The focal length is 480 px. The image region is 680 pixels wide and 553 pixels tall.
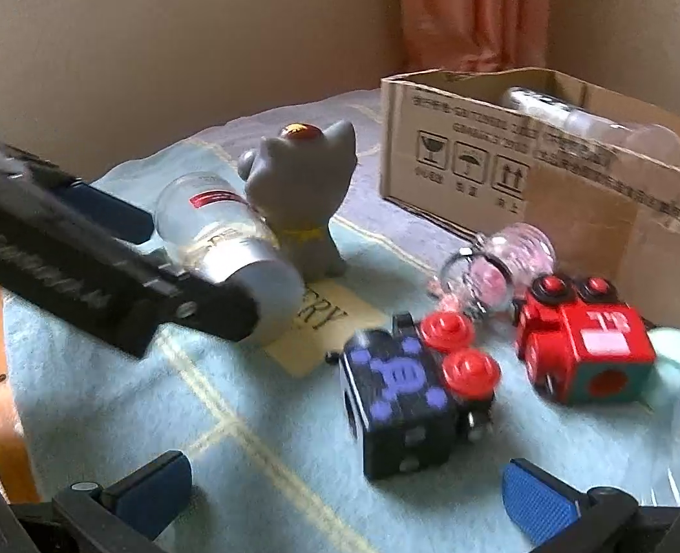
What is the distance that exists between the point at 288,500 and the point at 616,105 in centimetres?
42.6

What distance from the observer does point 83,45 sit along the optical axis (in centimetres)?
46.5

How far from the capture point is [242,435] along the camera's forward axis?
6.23 inches

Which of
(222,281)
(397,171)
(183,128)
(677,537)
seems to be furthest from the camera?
(183,128)

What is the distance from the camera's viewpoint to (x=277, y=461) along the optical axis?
150 mm

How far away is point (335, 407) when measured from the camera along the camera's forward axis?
17.0 centimetres

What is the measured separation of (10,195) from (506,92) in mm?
360

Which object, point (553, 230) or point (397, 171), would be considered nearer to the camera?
point (553, 230)

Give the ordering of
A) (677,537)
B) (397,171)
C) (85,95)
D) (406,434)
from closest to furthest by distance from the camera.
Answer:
(677,537) → (406,434) → (397,171) → (85,95)

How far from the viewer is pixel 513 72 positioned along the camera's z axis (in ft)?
1.18

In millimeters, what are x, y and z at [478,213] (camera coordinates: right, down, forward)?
(74, -35, 254)

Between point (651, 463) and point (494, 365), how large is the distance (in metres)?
0.08

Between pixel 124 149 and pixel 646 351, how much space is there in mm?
601

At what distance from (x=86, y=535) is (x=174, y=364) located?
4.91 inches

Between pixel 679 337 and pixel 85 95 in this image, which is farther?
pixel 85 95

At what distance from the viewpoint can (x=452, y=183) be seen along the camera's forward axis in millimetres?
257

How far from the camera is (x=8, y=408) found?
16.2cm

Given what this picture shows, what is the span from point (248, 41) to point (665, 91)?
74.7 cm

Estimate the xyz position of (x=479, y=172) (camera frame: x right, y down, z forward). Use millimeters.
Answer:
(72, -56, 242)

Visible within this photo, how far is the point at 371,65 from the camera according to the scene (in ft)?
2.55

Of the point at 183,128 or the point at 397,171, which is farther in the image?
the point at 183,128

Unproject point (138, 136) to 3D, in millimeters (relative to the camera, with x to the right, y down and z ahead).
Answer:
(-260, -188, 571)

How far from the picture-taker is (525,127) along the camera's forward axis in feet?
0.70
